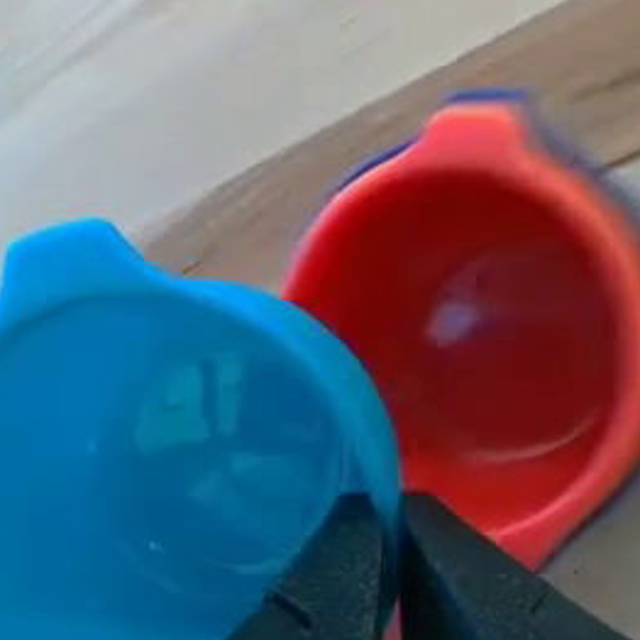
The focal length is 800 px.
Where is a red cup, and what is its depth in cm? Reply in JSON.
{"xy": [477, 274], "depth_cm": 19.8}
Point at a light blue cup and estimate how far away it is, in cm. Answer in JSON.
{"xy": [157, 421], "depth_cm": 13.3}
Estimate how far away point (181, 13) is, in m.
0.254
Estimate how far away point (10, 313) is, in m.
0.106
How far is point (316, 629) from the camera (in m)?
0.067
